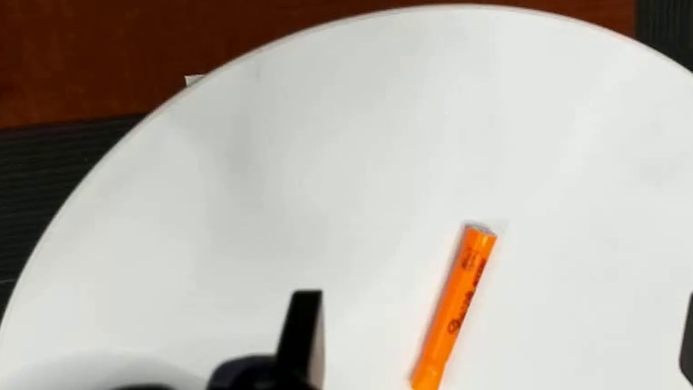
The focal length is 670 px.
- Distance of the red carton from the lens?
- I can't answer that: there isn't a red carton in the photo.
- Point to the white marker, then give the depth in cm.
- I don't see a white marker.
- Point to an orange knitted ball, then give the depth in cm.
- I can't see the orange knitted ball here.
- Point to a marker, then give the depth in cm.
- (452, 314), 39.5 centimeters
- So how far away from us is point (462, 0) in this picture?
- 111.1 centimeters
